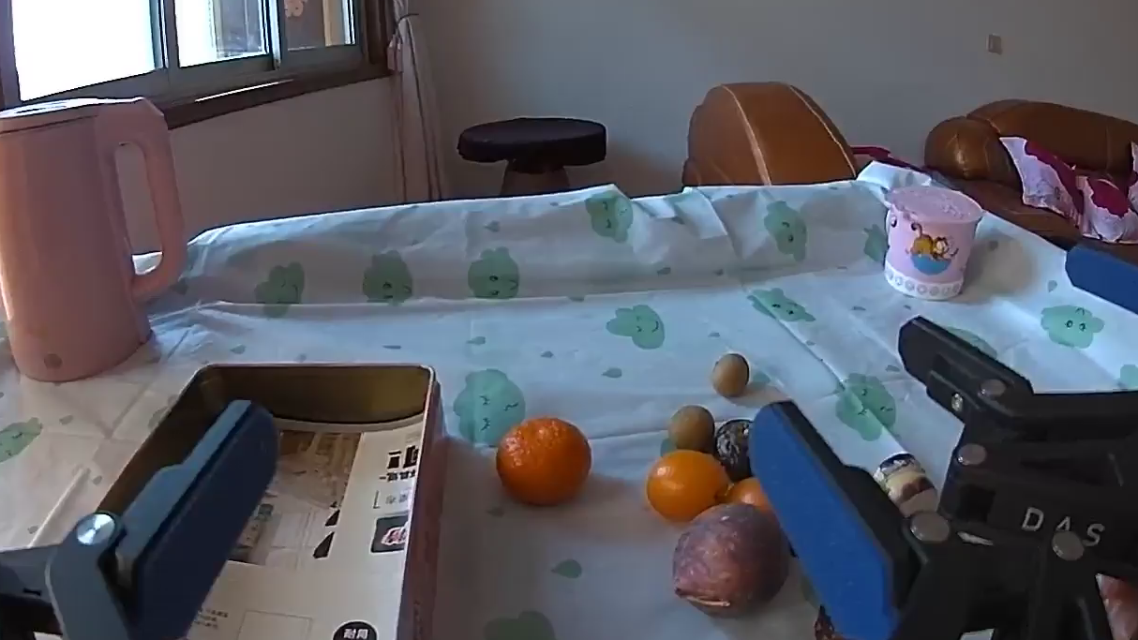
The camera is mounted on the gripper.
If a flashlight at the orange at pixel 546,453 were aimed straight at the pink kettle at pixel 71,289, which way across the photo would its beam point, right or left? left
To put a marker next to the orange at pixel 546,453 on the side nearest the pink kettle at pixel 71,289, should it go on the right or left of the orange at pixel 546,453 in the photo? left
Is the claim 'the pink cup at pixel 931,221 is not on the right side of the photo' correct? no
